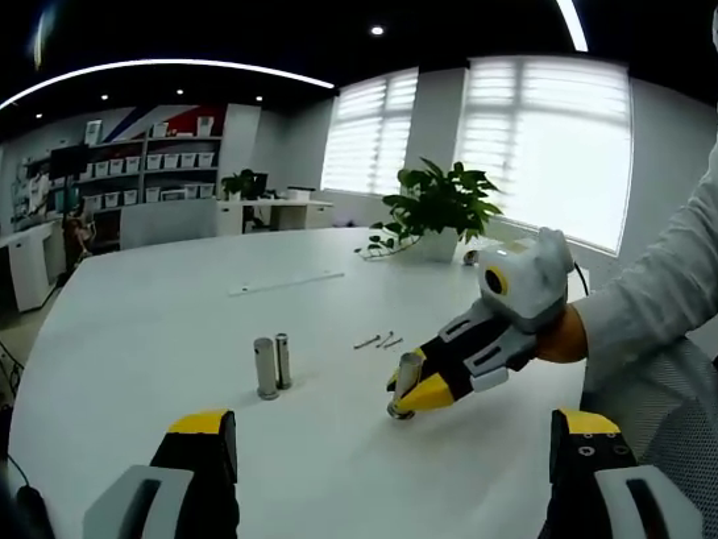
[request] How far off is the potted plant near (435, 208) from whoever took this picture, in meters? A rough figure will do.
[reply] 0.88
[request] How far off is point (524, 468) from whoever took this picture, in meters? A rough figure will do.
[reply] 0.17
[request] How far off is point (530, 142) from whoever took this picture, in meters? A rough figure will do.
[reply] 1.99
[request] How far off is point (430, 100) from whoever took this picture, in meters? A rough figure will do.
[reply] 2.69
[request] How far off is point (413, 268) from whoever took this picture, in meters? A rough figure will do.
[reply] 0.82
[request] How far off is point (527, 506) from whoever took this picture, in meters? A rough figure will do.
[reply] 0.13
